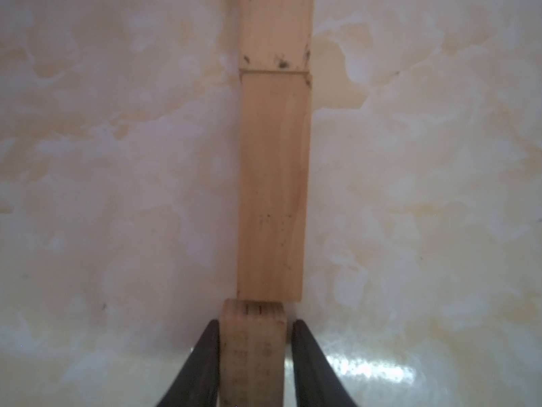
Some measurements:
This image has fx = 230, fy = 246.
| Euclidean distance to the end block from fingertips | 16 mm |
